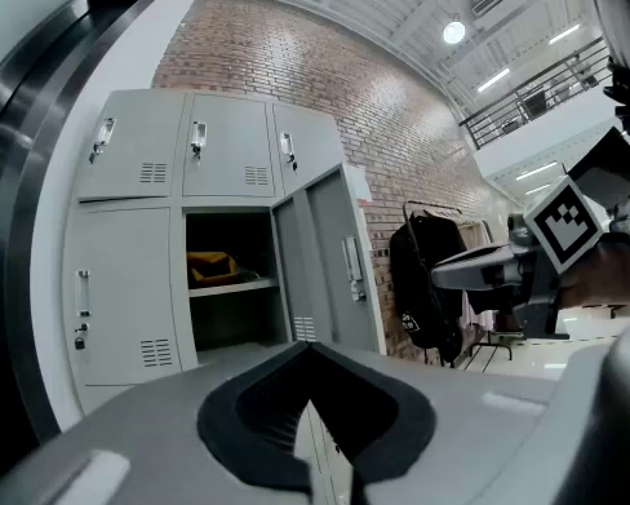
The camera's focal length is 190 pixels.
Input: Out of the surface at x=381, y=111 and the surface at x=359, y=195, which one is the farther away?
Output: The surface at x=381, y=111
Input: Estimate the true distance between the surface at x=257, y=280 and the surface at x=288, y=65. Roughly is fine.
Output: 2.0 m
Input: How far away from the viewer does the surface at x=288, y=65 sit? Roughly is fine.
Output: 1.3 m
